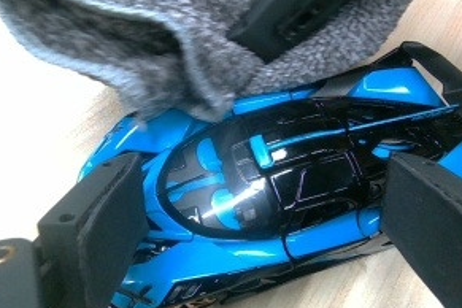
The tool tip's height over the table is 2.2 centimetres.
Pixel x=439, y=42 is 0.0 centimetres above the table.
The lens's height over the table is 12.1 centimetres.
